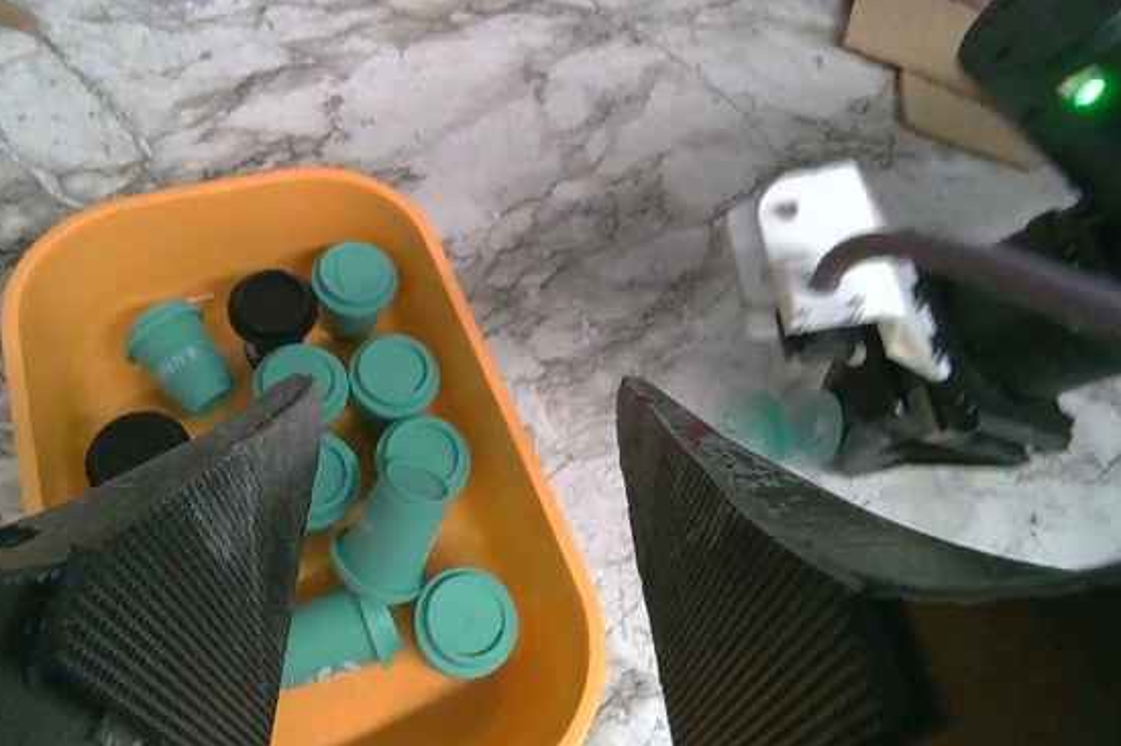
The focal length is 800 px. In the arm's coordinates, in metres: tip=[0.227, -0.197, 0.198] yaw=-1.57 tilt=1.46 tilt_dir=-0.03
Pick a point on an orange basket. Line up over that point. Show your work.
Orange basket: at (400, 720)
Where the gripper would land: (369, 575)
Error right in the picture ≈ 0.018 m
Error up in the picture ≈ -0.039 m
Picture right, in the arm's axes = (cos(yaw), sin(yaw)) = (cos(-1.57), sin(-1.57)) = (0.001, -1.000)
Picture up, in the arm's axes = (-sin(yaw), cos(yaw)) = (1.000, 0.001)
Move = error right × picture right + error up × picture up = 0.018 × (0.001, -1.000) + (-0.039) × (1.000, 0.001) = (-0.039, -0.018) m
Target = tip + move = (0.227, -0.197) + (-0.039, -0.018) = (0.188, -0.215) m
Length of the move = √((-0.039)² + (-0.018)²) = 0.043 m
Lined up to begin with (within 0.02 m)? 0.043 ≥ 0.02, so no
